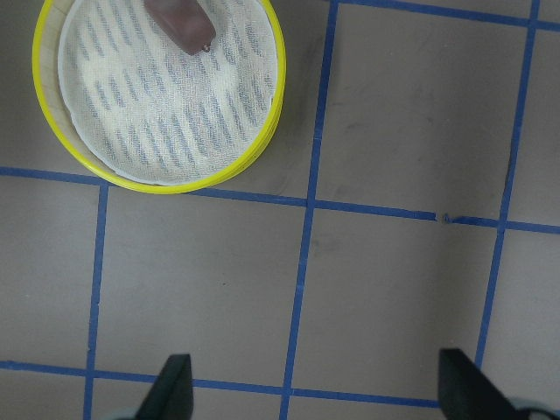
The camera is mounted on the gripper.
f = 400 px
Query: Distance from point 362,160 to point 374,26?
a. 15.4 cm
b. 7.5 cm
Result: a
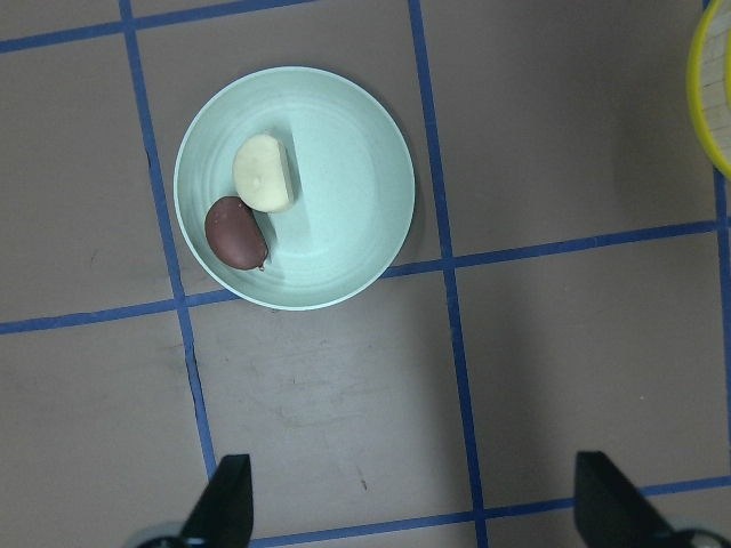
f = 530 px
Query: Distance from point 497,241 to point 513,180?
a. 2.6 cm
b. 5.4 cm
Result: b
